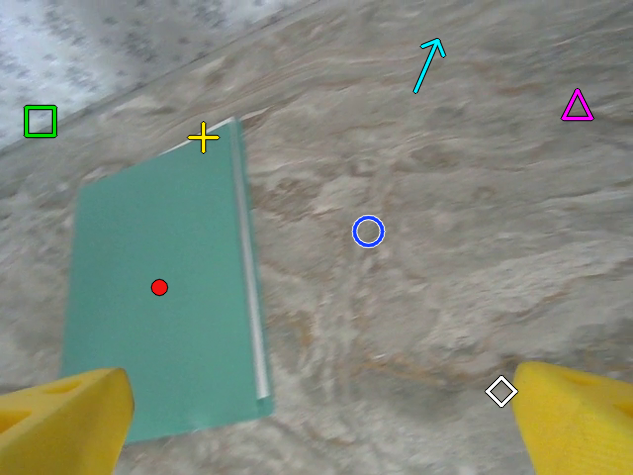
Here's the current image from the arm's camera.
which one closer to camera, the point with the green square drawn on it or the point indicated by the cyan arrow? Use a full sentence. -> Of the two, the point with the green square drawn on it and the point indicated by the cyan arrow, the one nearest the camera is the point indicated by the cyan arrow.
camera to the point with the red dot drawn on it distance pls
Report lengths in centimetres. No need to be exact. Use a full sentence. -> The distance from the camera to the point with the red dot drawn on it comes out to 40 centimeters.
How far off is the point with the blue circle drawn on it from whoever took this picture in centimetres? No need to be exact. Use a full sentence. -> The camera is separated from the point with the blue circle drawn on it by 32 centimeters.
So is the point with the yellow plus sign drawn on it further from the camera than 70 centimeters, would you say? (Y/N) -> N
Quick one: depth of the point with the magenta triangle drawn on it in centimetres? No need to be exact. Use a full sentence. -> The range from the camera to the point with the magenta triangle drawn on it is 28 centimeters.
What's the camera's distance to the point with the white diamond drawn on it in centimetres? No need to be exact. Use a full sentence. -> The distance between the lens and the point with the white diamond drawn on it is 25 centimeters.
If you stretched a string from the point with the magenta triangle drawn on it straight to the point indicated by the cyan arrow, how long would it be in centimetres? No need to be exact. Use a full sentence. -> A straight line from the point with the magenta triangle drawn on it to the point indicated by the cyan arrow would be 14 centimeters long.
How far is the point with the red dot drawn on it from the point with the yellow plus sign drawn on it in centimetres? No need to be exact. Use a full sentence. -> Measured point to point, the point with the red dot drawn on it and the point with the yellow plus sign drawn on it are 18 centimeters apart.
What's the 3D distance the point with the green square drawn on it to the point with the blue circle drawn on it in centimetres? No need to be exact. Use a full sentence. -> The Euclidean distance from the point with the green square drawn on it to the point with the blue circle drawn on it measures 61 centimeters.
